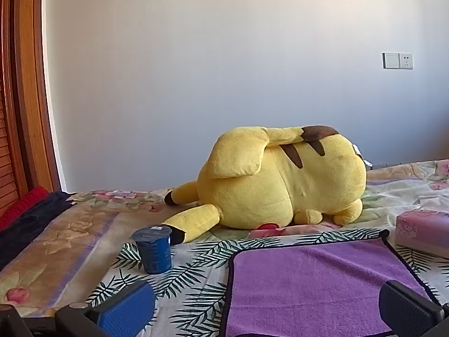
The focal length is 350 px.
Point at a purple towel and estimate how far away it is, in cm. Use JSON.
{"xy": [319, 291], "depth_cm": 46.2}
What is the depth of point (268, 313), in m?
0.424
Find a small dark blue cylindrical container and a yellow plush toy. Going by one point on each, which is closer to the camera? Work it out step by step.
Small dark blue cylindrical container: pixel (152, 240), depth ~ 52.2 cm
Yellow plush toy: pixel (259, 176), depth ~ 71.5 cm
Compare the depths: 52.2 < 71.5
Answer: small dark blue cylindrical container
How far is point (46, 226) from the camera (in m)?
0.685
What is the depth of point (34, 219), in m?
0.698
